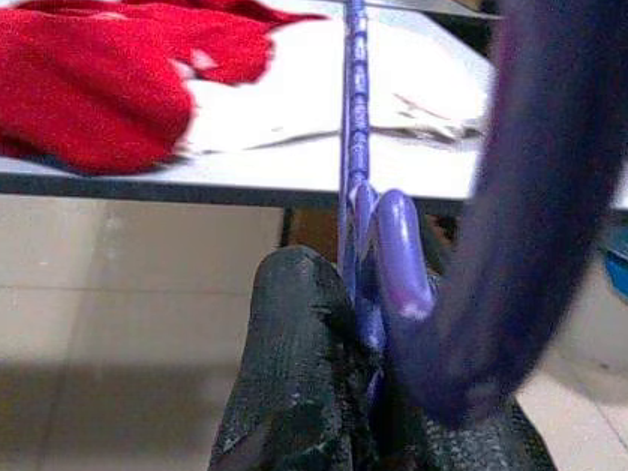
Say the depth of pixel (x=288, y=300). It's roughly 76 mm from the lens.
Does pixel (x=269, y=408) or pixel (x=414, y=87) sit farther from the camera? I think pixel (x=414, y=87).
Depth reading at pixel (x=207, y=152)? Estimated at 438 mm.
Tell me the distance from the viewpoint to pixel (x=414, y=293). Roughly 69 mm.
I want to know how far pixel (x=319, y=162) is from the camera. Close to 462 mm.
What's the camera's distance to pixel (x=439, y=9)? About 1132 mm.
